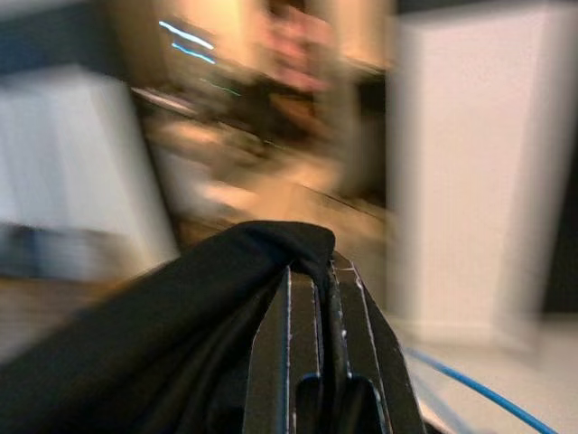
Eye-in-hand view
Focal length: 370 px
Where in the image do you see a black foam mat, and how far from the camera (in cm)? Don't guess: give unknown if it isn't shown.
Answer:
unknown
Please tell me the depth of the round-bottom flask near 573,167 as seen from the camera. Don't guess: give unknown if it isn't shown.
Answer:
unknown
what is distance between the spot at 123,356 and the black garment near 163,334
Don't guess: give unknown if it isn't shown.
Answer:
The 3D distance between the spot at 123,356 and the black garment near 163,334 comes to 1.1 cm.
